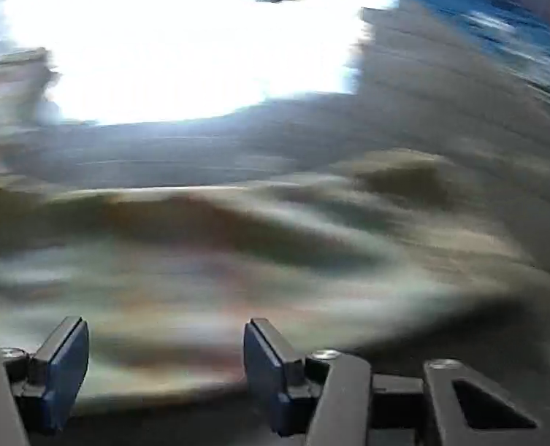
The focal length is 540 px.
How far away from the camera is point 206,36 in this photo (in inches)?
16.56

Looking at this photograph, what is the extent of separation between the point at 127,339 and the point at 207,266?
0.05 metres

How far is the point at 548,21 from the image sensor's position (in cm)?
125.5

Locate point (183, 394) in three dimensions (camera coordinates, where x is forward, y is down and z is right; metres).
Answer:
(0.184, 0.061, -0.031)

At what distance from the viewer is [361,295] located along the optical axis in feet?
0.71

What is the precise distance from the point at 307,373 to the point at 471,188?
0.686 feet

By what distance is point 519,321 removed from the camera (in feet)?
0.70

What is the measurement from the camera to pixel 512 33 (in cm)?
119.1

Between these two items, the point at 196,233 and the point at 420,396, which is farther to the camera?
the point at 196,233

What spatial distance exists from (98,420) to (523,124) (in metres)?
0.30

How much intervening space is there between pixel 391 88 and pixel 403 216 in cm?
13.5

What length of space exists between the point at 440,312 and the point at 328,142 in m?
0.13

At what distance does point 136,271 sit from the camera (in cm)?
22.6

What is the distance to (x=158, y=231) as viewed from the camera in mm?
242

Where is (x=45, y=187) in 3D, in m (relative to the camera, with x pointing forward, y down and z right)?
(0.272, -0.019, -0.123)

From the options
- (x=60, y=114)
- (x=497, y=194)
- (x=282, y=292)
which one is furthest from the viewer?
(x=60, y=114)

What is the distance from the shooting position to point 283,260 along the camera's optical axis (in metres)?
0.23

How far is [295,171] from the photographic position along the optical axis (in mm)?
286

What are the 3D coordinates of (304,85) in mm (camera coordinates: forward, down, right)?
(357, -92, 22)

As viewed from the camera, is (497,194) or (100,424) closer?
(100,424)

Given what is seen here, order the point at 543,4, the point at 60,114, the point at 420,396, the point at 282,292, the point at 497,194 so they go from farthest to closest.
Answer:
the point at 543,4
the point at 60,114
the point at 497,194
the point at 282,292
the point at 420,396

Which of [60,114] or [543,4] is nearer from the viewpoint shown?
[60,114]

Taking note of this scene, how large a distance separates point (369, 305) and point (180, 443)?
0.09 m
